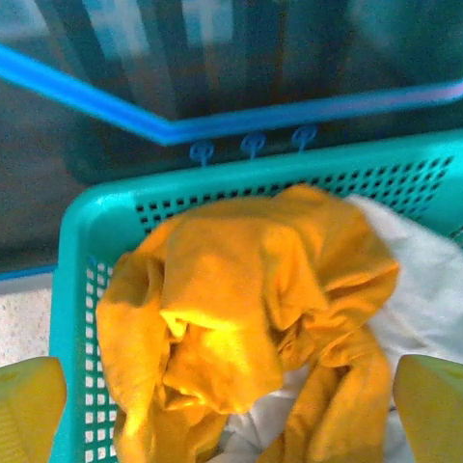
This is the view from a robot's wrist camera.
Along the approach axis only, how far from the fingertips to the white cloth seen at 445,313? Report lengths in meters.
0.150 meters ahead.
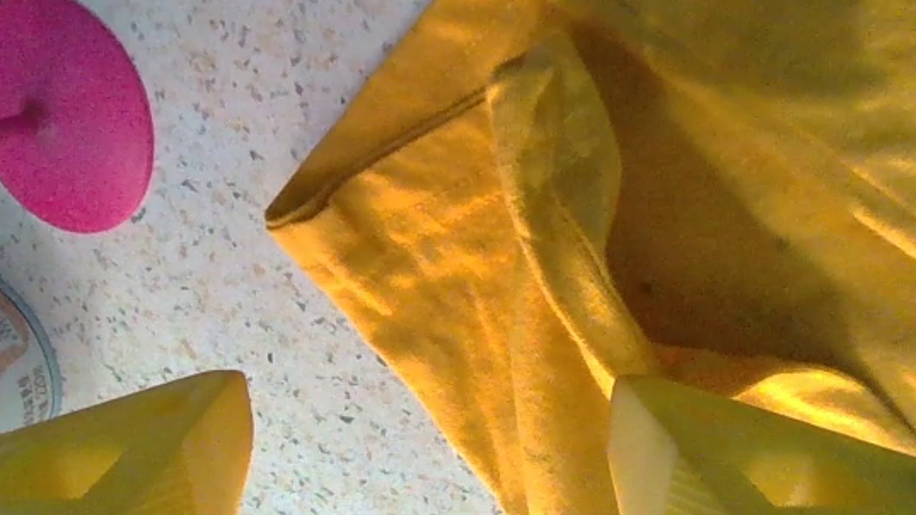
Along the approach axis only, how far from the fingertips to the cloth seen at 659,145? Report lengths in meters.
0.054 meters ahead.
